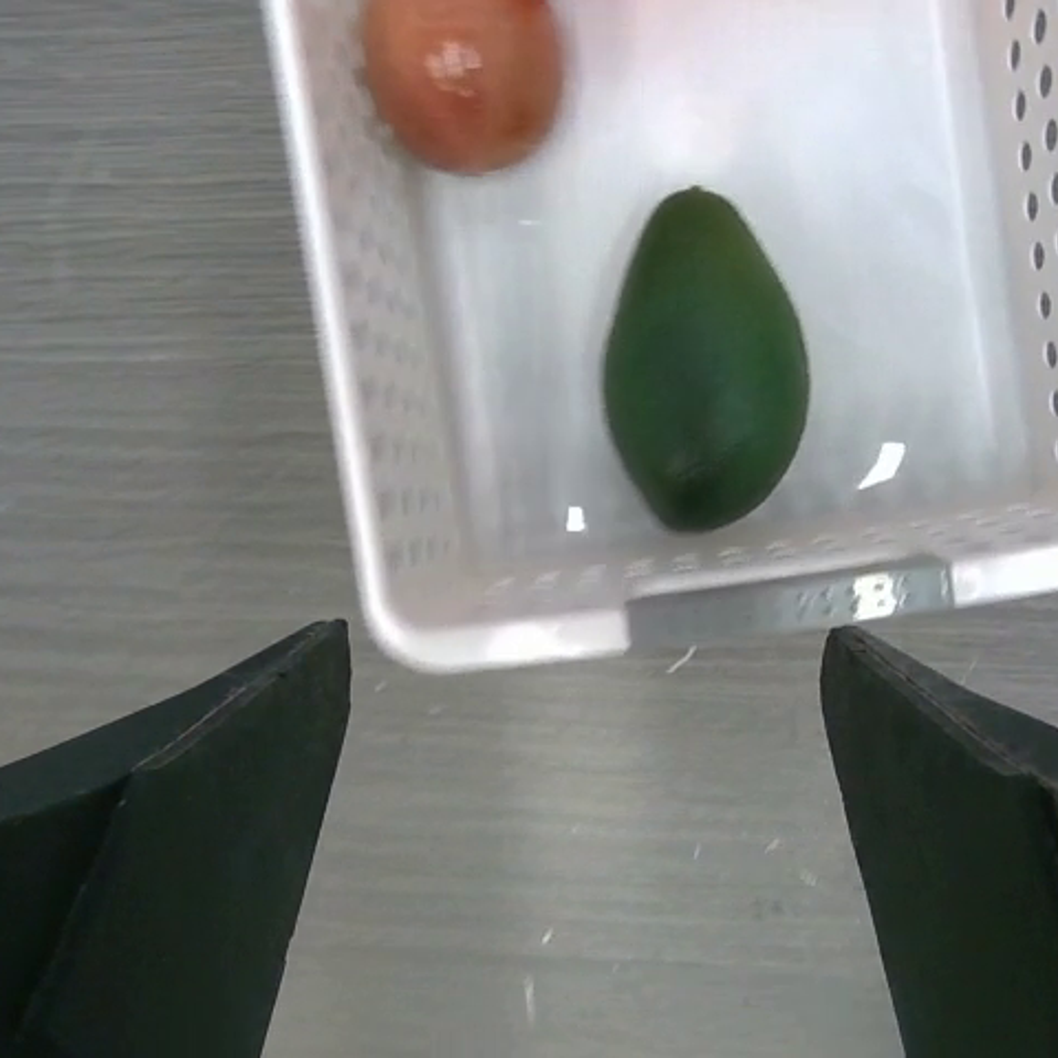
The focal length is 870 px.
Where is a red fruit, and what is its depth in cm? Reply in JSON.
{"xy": [463, 76], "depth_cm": 23.7}
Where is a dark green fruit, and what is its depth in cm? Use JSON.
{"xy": [706, 386], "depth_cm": 22.9}
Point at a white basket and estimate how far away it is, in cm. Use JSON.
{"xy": [499, 640], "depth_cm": 21.5}
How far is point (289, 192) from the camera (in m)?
0.294
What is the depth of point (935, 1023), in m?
0.100
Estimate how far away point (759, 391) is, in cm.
22.9
